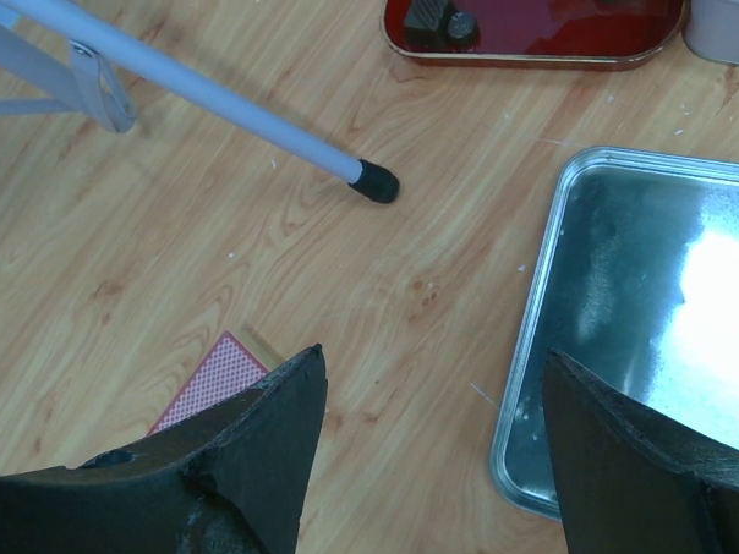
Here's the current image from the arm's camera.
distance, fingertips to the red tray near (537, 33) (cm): 23
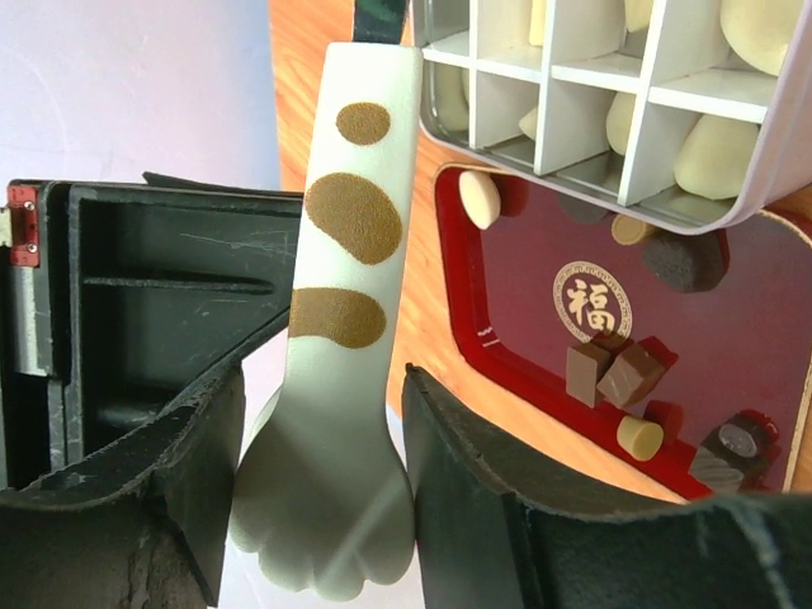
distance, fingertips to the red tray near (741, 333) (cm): 22
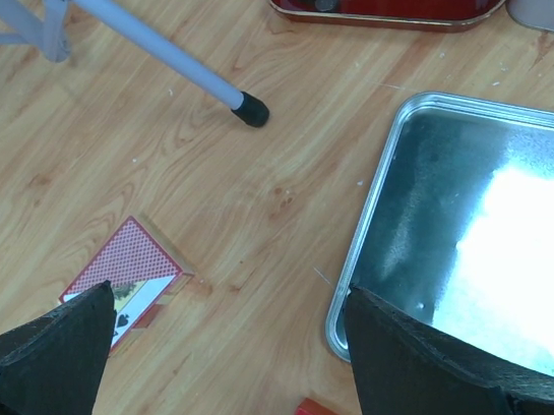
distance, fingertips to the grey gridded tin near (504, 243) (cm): 21
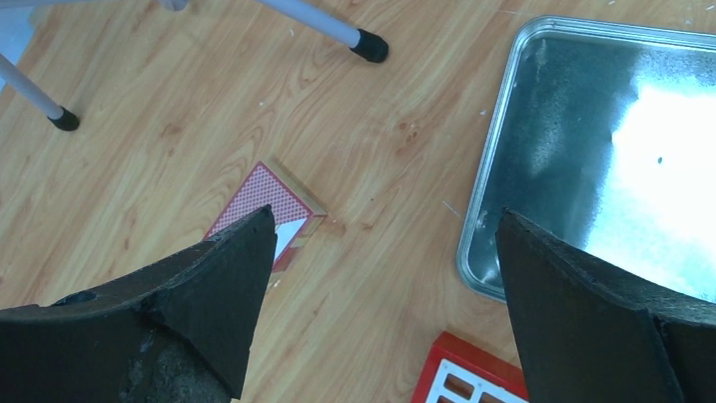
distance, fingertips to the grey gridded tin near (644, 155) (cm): 19
